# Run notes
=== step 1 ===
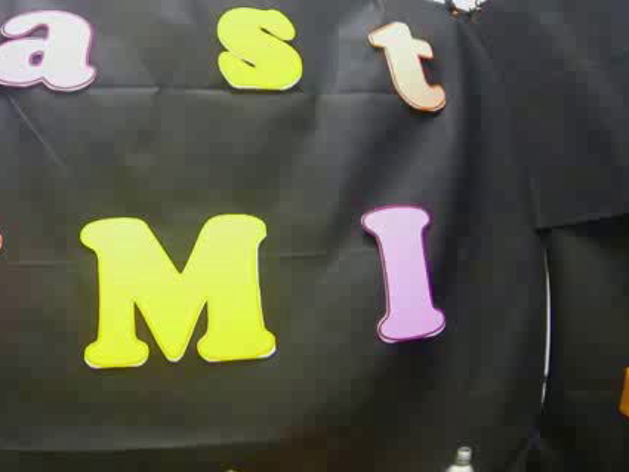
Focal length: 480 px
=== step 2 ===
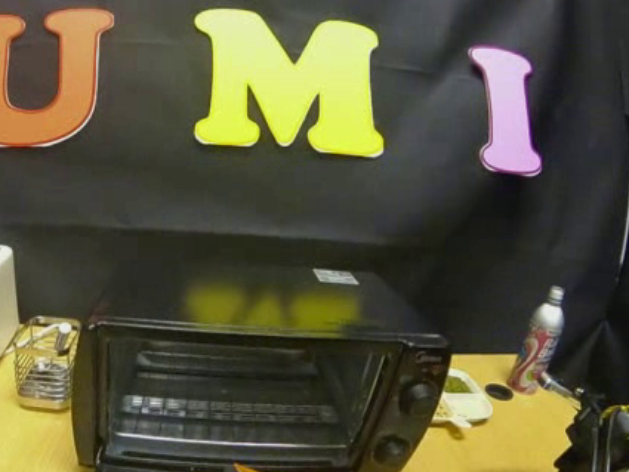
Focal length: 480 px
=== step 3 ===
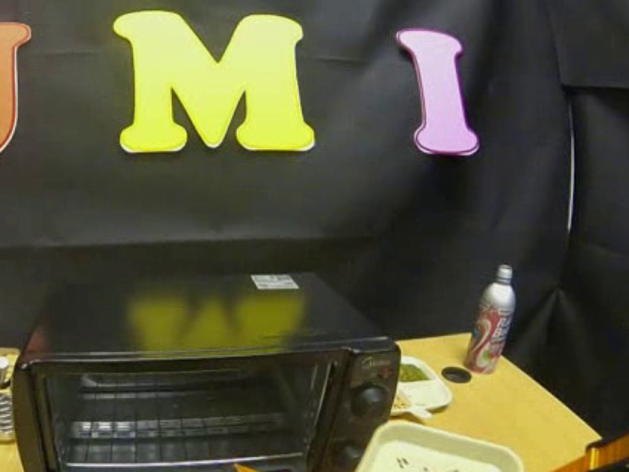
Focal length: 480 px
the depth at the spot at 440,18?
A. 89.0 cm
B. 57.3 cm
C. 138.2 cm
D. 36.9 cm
A
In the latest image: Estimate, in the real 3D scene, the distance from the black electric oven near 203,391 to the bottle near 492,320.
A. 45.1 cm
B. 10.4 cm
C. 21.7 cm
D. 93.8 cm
A
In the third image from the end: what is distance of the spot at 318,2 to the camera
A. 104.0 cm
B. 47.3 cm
A
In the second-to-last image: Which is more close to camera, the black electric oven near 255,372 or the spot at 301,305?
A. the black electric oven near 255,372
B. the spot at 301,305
B
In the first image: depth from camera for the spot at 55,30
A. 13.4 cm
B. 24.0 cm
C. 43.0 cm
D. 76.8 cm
D
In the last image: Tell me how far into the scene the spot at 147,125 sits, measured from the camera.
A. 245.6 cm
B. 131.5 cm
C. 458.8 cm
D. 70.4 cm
D
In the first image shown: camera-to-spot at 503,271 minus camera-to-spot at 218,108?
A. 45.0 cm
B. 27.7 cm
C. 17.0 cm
C
